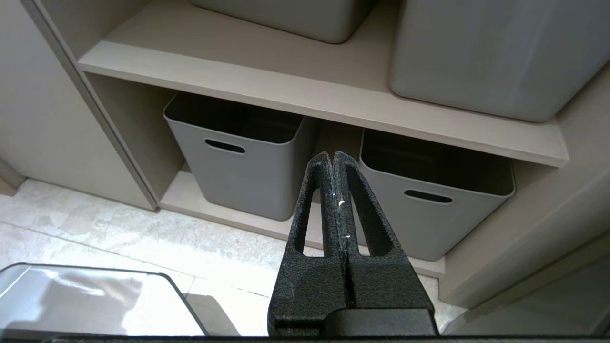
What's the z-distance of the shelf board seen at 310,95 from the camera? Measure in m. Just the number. 0.450
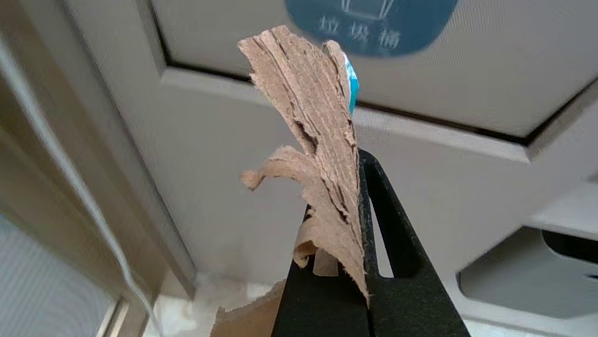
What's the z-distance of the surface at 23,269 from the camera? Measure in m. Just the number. 0.431
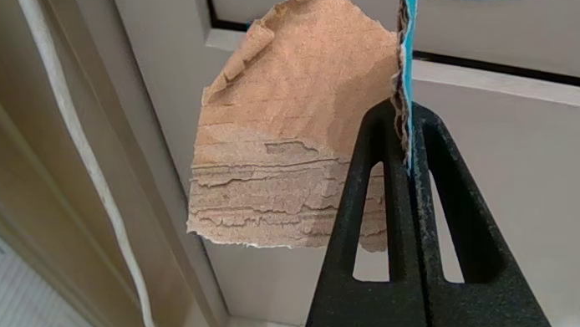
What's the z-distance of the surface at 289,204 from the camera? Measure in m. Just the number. 0.151
